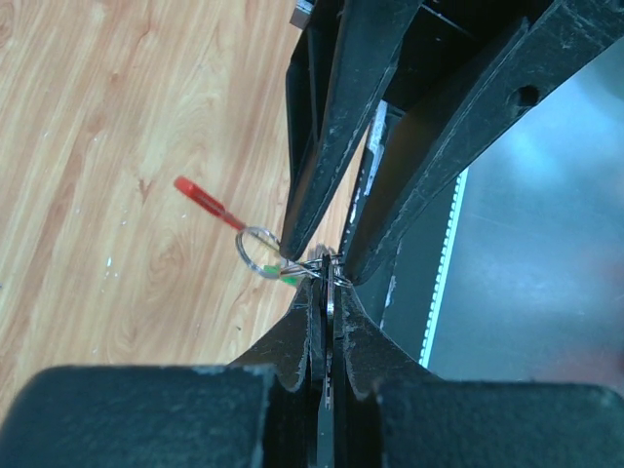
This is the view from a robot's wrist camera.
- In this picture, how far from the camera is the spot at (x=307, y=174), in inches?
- ~5.3 in
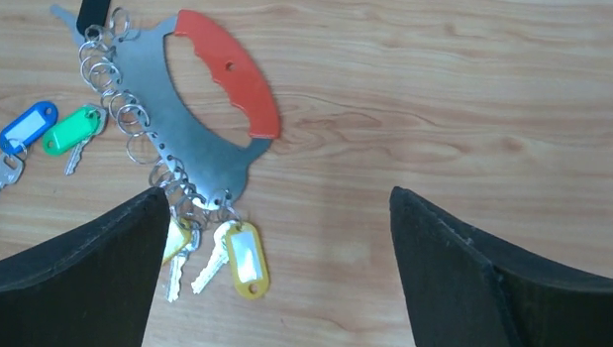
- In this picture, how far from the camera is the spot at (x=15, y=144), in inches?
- ~11.6 in
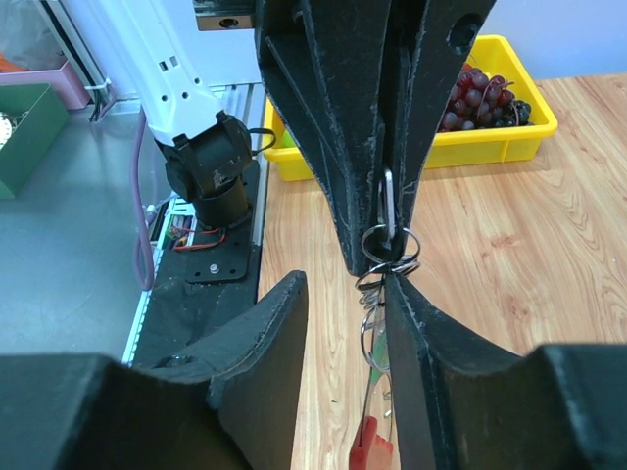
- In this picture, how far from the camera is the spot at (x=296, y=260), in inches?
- ~19.5 in
